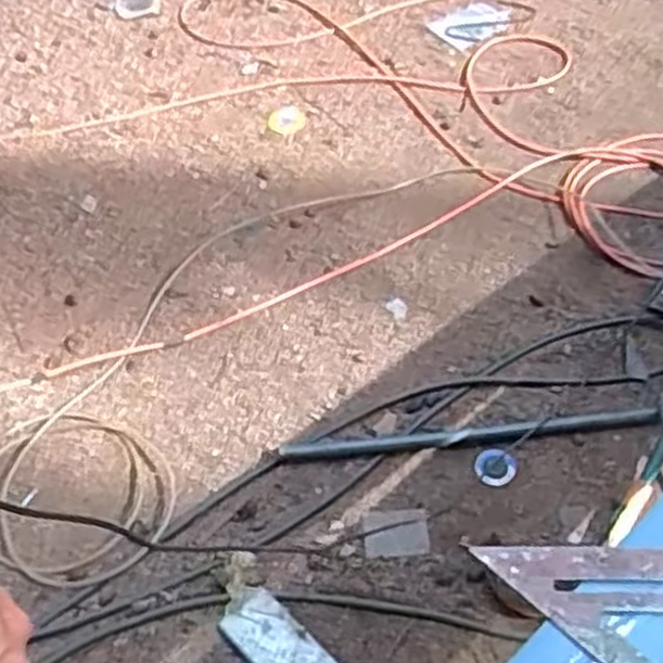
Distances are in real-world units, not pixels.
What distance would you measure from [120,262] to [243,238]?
267 millimetres

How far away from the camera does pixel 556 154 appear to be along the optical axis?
2.091 metres

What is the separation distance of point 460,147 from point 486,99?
198mm

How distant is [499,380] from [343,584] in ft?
1.660

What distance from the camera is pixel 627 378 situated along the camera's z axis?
1.650m

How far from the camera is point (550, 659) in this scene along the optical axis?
616 mm

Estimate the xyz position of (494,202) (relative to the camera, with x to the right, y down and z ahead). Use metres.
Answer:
(0.377, -0.299, 1.979)

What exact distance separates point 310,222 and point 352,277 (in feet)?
0.605

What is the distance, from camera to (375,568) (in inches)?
55.95

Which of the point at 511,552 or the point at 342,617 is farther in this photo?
the point at 342,617

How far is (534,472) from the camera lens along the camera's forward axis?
5.000ft

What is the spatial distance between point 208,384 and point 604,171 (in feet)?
3.560

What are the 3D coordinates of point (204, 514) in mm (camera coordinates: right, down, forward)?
(-217, 316, 1497)

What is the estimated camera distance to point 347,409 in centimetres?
161.8

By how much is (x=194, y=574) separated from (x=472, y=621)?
45.2 cm

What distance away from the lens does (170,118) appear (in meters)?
2.199

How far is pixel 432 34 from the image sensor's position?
242.5 centimetres

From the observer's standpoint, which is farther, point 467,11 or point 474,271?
point 467,11

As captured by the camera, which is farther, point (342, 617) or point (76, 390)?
point (76, 390)

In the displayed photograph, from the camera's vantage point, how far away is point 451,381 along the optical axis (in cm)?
164.4

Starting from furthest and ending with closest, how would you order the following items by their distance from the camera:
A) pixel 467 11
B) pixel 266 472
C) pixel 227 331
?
pixel 467 11
pixel 227 331
pixel 266 472

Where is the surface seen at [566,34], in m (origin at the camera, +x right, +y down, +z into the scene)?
(0.671, -0.847, 2.423)

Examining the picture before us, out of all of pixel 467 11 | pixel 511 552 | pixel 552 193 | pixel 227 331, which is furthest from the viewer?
pixel 467 11
